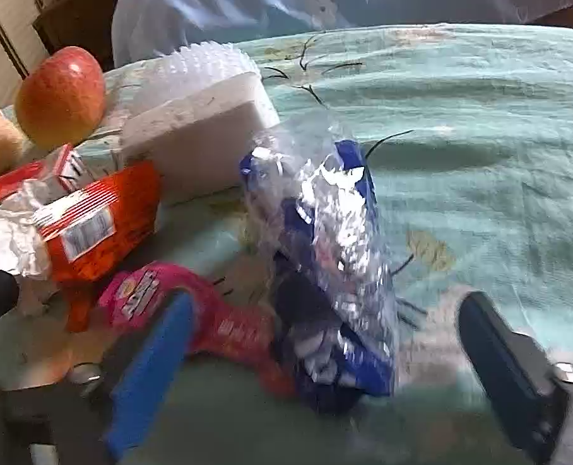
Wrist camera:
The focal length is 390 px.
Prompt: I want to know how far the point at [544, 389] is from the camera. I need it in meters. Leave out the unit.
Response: 0.063

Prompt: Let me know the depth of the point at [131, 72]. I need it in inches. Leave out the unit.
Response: 13.9

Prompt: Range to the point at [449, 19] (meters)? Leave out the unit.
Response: 0.453

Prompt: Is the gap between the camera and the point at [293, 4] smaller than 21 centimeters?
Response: No

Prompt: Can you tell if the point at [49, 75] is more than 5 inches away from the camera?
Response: Yes

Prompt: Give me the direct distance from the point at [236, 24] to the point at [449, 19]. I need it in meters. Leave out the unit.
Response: 0.303

